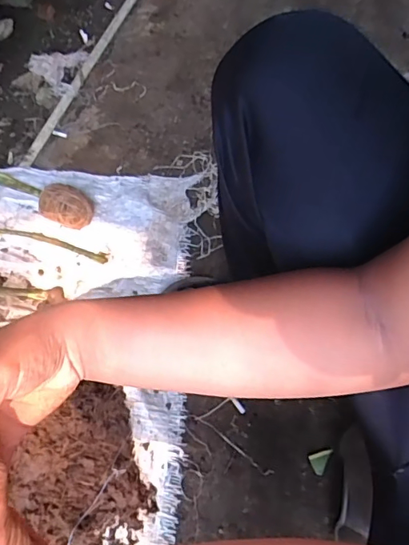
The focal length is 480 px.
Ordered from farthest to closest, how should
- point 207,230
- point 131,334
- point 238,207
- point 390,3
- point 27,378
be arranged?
1. point 390,3
2. point 207,230
3. point 238,207
4. point 131,334
5. point 27,378

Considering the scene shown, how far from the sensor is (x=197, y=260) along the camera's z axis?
33.38 inches

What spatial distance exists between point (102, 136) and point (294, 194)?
68.9 cm

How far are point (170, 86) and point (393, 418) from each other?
0.852 m

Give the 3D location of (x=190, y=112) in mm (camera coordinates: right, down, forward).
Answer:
(-31, -338, 1016)

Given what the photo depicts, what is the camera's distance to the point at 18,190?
0.902 m

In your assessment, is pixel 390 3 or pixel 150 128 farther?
pixel 390 3

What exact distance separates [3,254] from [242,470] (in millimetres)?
543

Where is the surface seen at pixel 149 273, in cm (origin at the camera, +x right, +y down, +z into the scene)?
(-9.6, 0.1, 83.5)

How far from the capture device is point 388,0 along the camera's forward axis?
1.151m

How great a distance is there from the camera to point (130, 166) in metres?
0.941

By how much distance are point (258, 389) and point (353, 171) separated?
0.188 metres

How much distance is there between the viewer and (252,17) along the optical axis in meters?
1.185

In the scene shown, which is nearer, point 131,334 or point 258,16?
point 131,334

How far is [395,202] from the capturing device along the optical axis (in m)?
0.394

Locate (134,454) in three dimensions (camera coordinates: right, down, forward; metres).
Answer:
(-0.102, 0.260, 0.695)

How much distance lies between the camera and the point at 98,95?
1028 millimetres

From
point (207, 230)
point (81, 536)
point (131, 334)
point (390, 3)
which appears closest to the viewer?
point (131, 334)

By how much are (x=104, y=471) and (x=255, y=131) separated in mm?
517

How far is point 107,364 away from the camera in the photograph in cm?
36.5

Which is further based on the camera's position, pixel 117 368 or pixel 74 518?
pixel 74 518

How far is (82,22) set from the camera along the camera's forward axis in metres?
1.127

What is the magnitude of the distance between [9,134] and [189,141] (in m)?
0.376
